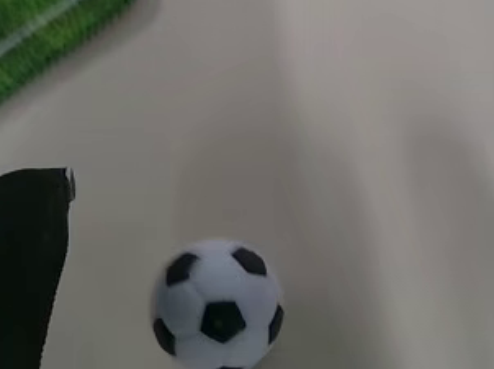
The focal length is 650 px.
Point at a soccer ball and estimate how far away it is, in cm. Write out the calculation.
Position in the image: (218, 294)
Endpoints: (179, 361), (256, 254)
Size in the image = √((256 - 179)² + (361 - 254)²) = 132 px
True size ≈ 2.3 cm
Depth = focal length · true size / size in the image = 650 · 2.3 / 132 = 11.3 cm
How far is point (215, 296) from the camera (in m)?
0.110
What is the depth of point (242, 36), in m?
0.172
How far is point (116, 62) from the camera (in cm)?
16.9
